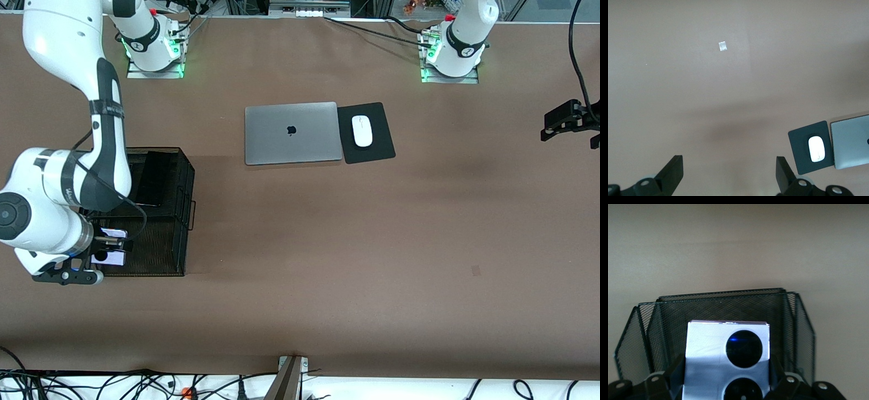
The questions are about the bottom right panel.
I'd like to know which is nearer the camera: point (682,263) or the phone at (706,347). Use a full sentence.
In this photo, of point (682,263) and the phone at (706,347), the one closer to the camera is the phone at (706,347).
Which is farther out, point (857,354) or point (683,295)? Use a full sentence.
Of point (857,354) and point (683,295), the camera is farther from point (857,354).
Is point (712,317) more than 0.39 metres from where the picture was taken?
No
What is the distance between the camera and point (702,382)? A rough figure will do. Use a full sentence.
The range from the camera to point (702,382) is 0.14 metres.
What's the range from the camera to point (615,249)? A rough figure will do. Use a full sentence.
The scene depth at point (615,249) is 0.28 metres.
What is the distance between the camera and point (704,218)? A rough figure will do. Use a full sentence.
The depth of point (704,218) is 0.28 metres.
